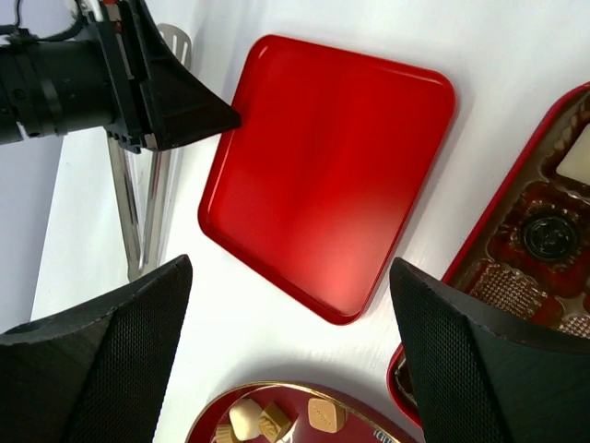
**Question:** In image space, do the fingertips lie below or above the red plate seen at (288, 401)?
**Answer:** In the image, the fingertips are above the red plate seen at (288, 401).

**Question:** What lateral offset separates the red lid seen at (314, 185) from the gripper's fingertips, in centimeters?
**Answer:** Compared with the fingertips, the red lid seen at (314, 185) sits off to the side by 1.7 centimeters to the right.

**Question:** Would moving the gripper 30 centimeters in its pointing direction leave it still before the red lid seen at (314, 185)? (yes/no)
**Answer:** No

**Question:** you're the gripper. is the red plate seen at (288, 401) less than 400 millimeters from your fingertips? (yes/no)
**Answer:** Yes

